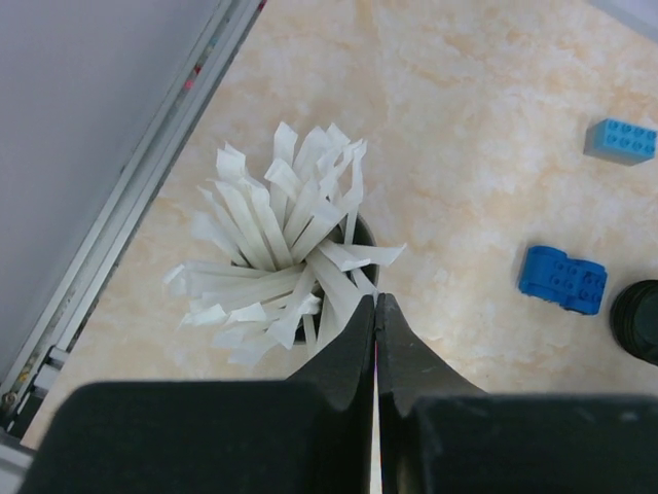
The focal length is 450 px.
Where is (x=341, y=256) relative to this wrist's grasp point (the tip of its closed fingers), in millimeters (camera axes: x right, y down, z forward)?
(-8, -14, 119)

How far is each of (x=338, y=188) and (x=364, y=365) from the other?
0.191 m

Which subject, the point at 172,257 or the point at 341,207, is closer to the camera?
the point at 341,207

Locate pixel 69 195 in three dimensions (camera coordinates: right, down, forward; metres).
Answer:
(-0.240, -0.048, 0.440)

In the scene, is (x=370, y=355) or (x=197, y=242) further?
(x=197, y=242)

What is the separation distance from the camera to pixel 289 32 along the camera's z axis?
1.598 feet

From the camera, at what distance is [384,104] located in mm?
486

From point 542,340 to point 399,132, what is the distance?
11.06 inches

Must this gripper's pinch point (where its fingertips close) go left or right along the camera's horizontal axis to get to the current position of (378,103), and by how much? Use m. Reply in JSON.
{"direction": "right", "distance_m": 0.039}

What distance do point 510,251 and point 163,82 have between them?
1.374ft

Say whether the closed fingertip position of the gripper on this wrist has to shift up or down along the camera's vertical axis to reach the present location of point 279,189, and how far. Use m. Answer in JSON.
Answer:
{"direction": "up", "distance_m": 0.052}

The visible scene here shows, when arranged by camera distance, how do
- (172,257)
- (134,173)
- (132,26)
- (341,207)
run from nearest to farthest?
(341,207) → (132,26) → (172,257) → (134,173)

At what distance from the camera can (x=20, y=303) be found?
0.452 m

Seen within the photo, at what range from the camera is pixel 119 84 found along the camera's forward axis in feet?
1.397

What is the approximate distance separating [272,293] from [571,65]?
0.471 metres

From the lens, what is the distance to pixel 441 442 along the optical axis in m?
0.033

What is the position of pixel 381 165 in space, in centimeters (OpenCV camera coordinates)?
(5.8, -8.9, 48.0)

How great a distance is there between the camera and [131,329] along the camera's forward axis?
457mm

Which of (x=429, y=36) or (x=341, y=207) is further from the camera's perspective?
(x=429, y=36)

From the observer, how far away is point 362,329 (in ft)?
0.360

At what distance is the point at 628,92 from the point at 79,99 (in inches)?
22.96

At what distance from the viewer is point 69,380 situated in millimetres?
451

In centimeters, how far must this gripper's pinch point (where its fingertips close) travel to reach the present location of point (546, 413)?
11.8

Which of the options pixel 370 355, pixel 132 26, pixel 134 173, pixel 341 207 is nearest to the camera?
pixel 370 355

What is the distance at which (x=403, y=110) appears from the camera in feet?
1.595

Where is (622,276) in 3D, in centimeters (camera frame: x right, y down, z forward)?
(34.3, 3.4, 48.2)

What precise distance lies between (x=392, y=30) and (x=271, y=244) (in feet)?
1.124
